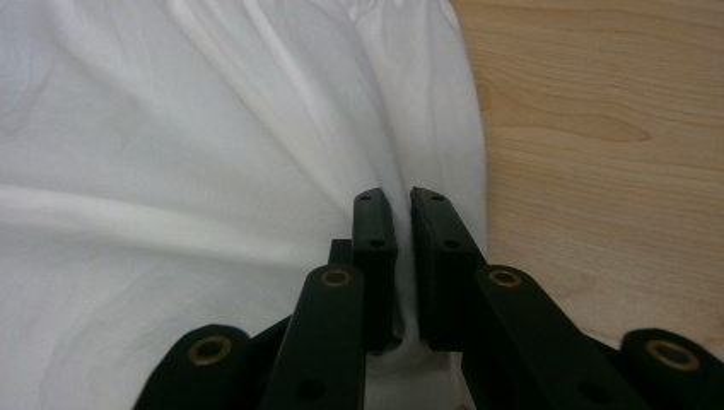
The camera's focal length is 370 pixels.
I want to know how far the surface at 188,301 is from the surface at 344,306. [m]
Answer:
The surface at 188,301 and the surface at 344,306 sit about 0.053 m from each other.
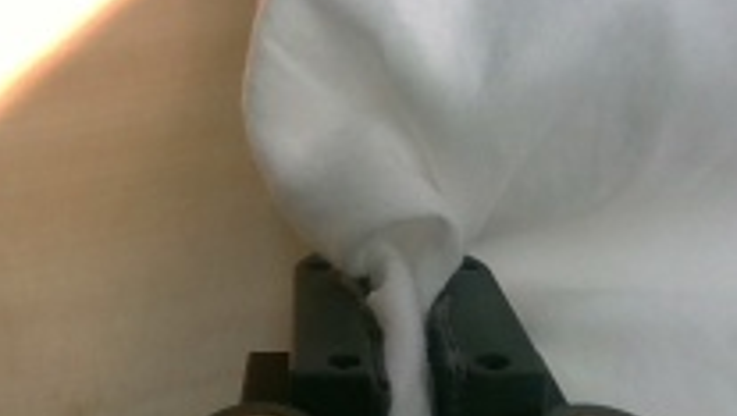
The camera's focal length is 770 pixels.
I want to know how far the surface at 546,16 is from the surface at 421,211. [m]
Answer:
The surface at 546,16 and the surface at 421,211 sit about 0.058 m from each other.
